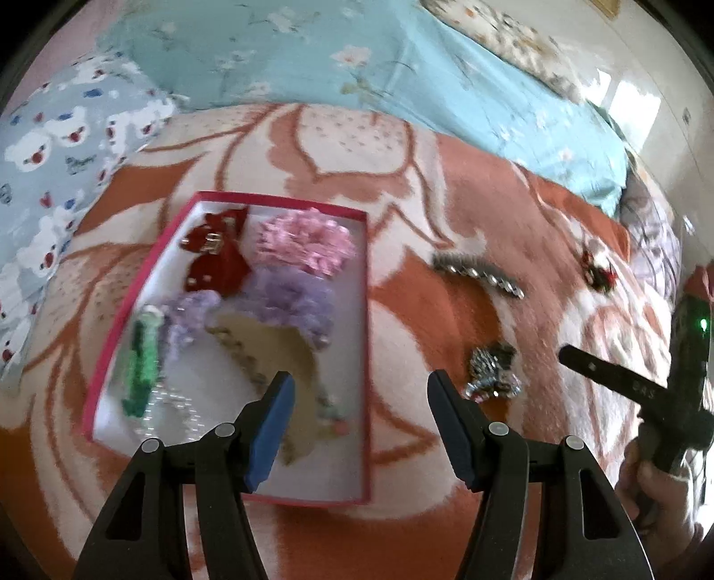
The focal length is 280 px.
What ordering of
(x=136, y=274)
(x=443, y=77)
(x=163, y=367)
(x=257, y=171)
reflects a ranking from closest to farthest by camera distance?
(x=163, y=367) < (x=136, y=274) < (x=257, y=171) < (x=443, y=77)

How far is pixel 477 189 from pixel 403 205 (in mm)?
178

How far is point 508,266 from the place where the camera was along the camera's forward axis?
0.363 meters

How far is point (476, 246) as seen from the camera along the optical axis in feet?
1.246

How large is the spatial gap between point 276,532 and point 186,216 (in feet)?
1.045

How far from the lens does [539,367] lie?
260 millimetres

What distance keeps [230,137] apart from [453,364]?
0.459 m

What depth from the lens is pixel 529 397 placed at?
9.34 inches

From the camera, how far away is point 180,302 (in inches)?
7.59

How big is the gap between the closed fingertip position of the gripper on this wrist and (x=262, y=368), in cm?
7.7

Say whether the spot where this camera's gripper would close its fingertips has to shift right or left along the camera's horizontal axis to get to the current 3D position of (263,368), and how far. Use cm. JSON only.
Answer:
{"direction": "left", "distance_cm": 6.4}

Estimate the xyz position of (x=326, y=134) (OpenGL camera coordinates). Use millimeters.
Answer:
(-59, 288, -396)

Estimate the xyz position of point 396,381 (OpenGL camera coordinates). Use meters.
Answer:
(0.029, -0.063, -0.227)

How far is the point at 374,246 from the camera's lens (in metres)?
0.317

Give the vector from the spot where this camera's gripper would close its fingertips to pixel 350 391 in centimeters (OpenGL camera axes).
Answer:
(-0.8, -3.1, -7.5)

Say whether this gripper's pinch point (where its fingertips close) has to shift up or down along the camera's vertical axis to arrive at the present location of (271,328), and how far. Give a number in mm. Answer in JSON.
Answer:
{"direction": "up", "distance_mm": 20}

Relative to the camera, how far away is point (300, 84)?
14.33 inches

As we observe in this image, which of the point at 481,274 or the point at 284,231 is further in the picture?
the point at 481,274

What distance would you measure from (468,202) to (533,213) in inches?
6.25

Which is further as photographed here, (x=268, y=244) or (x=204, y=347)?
(x=268, y=244)

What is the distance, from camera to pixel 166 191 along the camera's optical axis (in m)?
0.286

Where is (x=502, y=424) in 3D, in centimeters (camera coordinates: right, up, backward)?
(4.5, -3.8, -7.5)

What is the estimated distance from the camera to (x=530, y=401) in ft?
0.769

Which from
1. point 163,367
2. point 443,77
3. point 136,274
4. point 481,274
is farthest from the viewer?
point 443,77

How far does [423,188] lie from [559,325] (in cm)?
29.8

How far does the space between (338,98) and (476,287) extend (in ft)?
1.332

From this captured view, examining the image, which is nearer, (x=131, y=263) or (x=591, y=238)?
(x=131, y=263)
